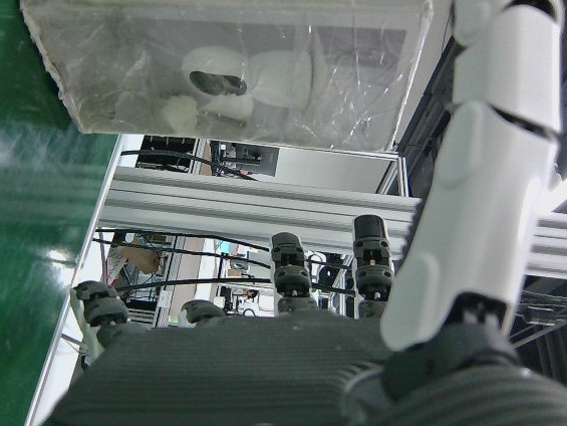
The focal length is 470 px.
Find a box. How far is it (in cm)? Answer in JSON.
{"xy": [284, 26], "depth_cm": 16.4}
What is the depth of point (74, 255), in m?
0.282
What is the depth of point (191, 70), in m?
0.190
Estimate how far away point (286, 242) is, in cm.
25.4
